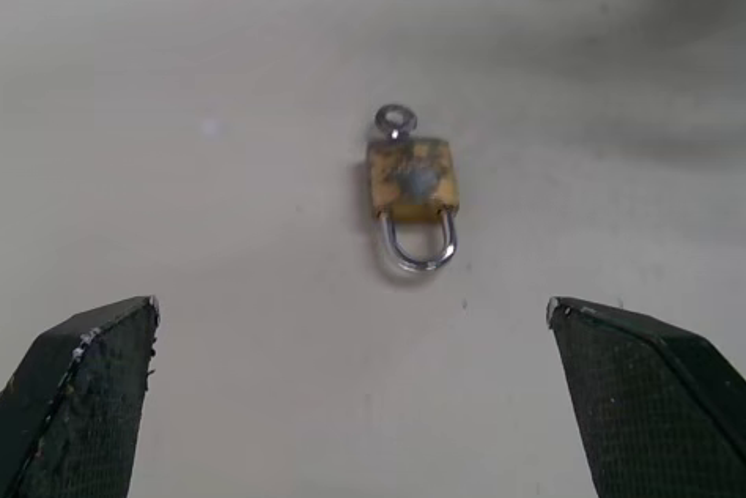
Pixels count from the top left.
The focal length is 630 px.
> gripper aperture needed for the brass padlock, in meters? Digits only.
0.023
> How far off is the brass padlock from whoever took this picture, in meters? Digits only.
0.169
